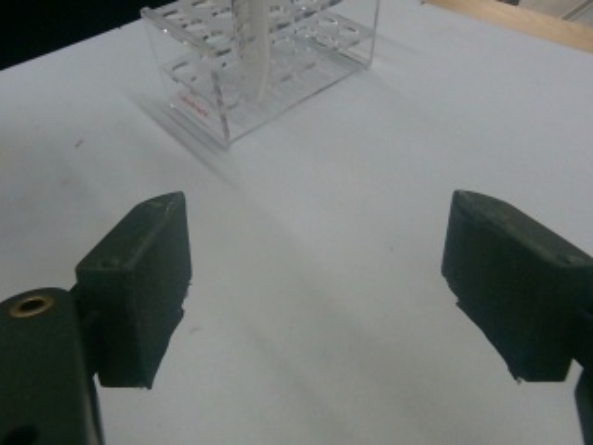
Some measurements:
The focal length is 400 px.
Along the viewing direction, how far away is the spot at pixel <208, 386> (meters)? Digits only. 0.180
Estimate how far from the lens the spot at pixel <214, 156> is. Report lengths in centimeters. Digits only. 27.8
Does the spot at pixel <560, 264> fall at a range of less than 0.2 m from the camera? yes
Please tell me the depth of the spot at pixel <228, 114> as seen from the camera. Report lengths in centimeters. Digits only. 27.0
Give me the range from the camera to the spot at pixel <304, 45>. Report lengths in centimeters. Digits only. 30.3
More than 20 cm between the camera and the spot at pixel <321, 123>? yes
